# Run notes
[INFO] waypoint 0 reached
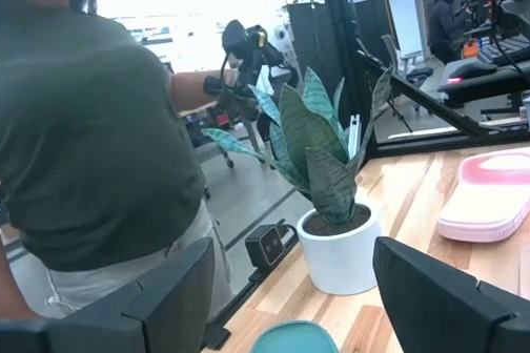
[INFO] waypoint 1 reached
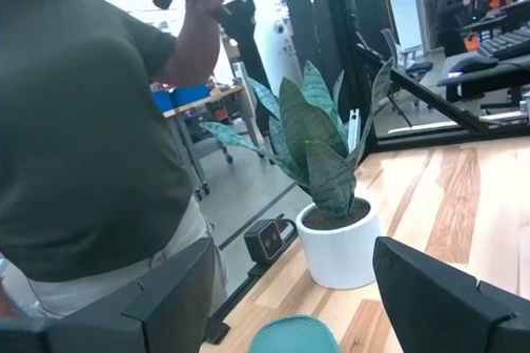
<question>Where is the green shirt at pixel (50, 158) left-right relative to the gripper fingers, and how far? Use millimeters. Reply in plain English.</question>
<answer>Best guess: 269 millimetres left.</answer>
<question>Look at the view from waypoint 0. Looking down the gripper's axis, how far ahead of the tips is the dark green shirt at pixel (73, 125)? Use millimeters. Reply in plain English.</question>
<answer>I'd say 360 millimetres.</answer>
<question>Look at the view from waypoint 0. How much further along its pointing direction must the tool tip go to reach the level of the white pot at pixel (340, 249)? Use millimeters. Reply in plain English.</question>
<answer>About 218 millimetres.</answer>
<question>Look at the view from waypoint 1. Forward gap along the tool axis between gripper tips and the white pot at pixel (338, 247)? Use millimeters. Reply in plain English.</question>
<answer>Around 219 millimetres to go.</answer>
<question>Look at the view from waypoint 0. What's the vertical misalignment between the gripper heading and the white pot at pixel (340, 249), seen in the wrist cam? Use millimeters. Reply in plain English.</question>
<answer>You need 128 millimetres down.</answer>
